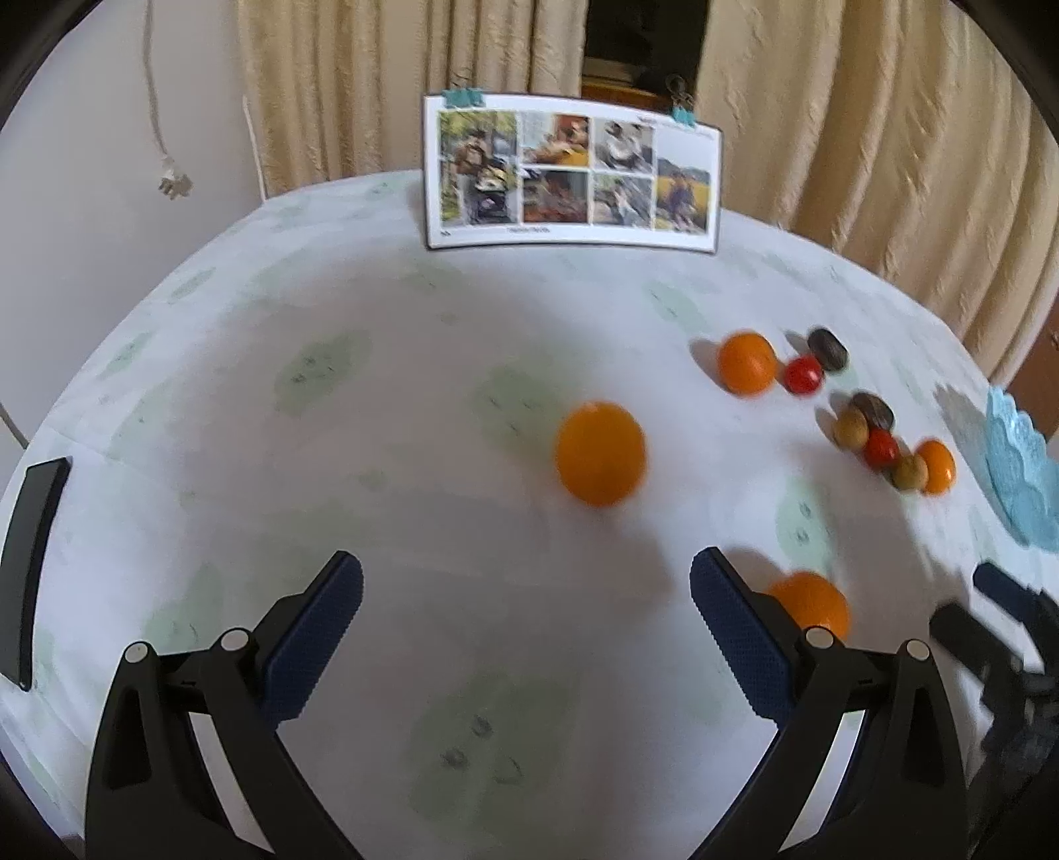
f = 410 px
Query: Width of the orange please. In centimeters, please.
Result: ~4 cm
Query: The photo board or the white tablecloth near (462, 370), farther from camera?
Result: the photo board
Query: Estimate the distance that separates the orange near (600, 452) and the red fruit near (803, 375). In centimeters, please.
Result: ~17 cm
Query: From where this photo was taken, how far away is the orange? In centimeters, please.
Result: ~15 cm
